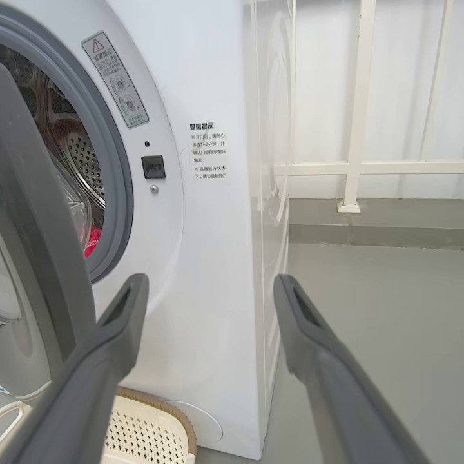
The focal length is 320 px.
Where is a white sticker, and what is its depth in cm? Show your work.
Location: (208, 137)
Opposite edges: (208, 122), (209, 180)
Size in pixels = √((209 − 208)² + (180 − 122)²) = 58 px
Real size ≈ 4.8 cm
Depth = focal length × real size ÷ size in pixels = 320 × 4.8 ÷ 58 = 26.5 cm
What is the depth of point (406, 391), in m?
0.593
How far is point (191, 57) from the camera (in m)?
0.242
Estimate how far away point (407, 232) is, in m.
1.029
